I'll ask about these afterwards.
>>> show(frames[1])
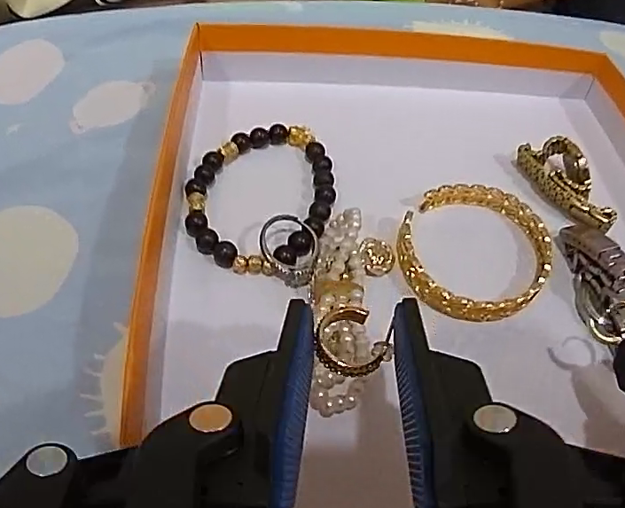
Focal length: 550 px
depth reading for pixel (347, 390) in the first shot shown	16 centimetres
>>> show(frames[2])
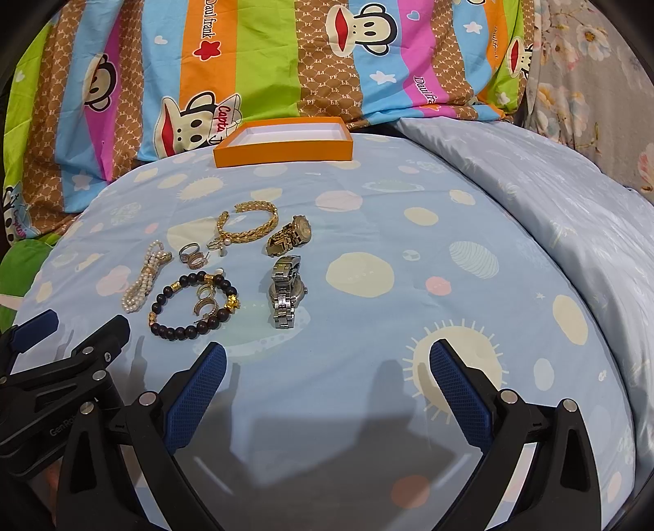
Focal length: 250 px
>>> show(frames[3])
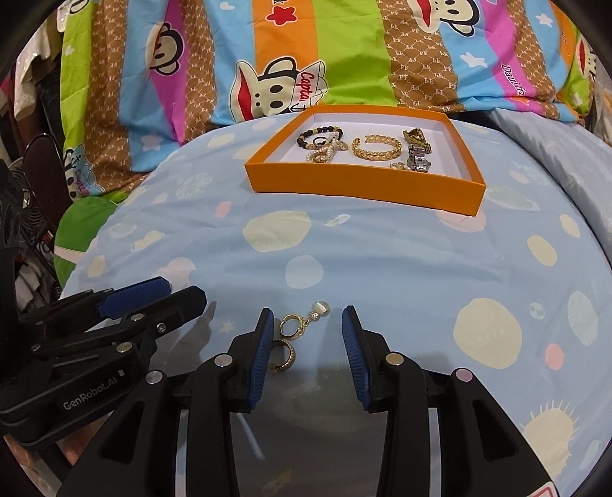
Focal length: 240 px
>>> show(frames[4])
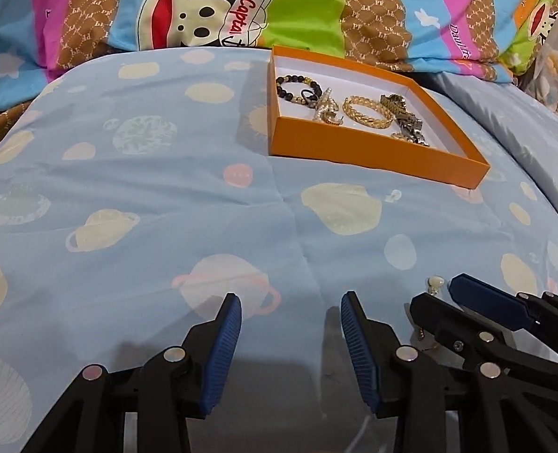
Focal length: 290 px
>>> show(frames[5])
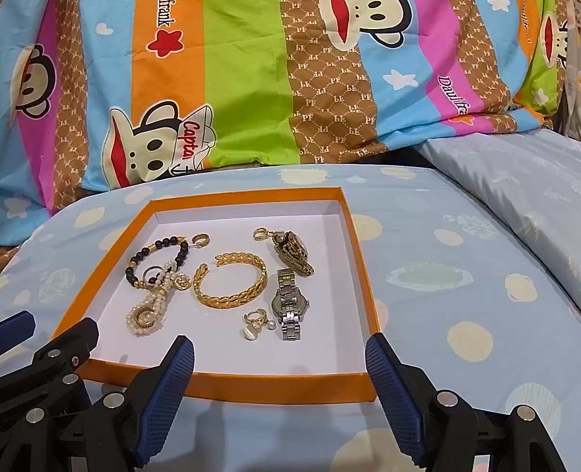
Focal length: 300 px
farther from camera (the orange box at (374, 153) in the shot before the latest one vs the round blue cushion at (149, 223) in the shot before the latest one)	The orange box
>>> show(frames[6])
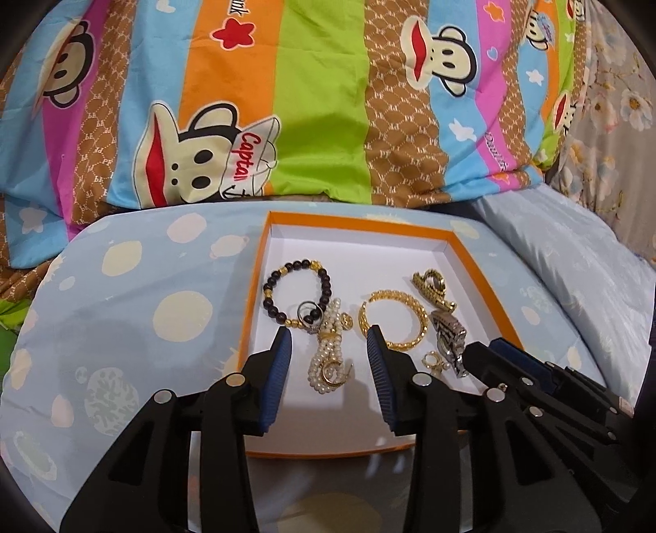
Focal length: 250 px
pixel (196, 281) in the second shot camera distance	18 centimetres
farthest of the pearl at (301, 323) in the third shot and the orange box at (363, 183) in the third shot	The orange box
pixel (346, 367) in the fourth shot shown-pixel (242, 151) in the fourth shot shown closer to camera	Pixel (346, 367) in the fourth shot shown
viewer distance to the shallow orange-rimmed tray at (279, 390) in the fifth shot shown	14 centimetres
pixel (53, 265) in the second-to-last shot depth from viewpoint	27 centimetres
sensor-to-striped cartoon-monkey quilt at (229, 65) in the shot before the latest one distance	46 centimetres
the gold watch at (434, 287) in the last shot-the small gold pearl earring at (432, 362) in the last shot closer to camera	The small gold pearl earring
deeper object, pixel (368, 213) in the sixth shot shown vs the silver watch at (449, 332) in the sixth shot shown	Pixel (368, 213) in the sixth shot shown
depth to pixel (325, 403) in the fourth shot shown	11 centimetres
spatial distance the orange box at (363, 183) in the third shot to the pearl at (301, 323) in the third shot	12 centimetres
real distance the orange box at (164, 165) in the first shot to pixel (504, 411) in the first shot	13 centimetres
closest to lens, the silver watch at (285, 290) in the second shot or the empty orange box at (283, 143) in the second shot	The silver watch
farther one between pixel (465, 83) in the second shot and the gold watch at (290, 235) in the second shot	Pixel (465, 83) in the second shot
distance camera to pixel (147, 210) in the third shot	25 centimetres
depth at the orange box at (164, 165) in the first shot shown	17 centimetres
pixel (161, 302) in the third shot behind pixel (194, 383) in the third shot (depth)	4 centimetres
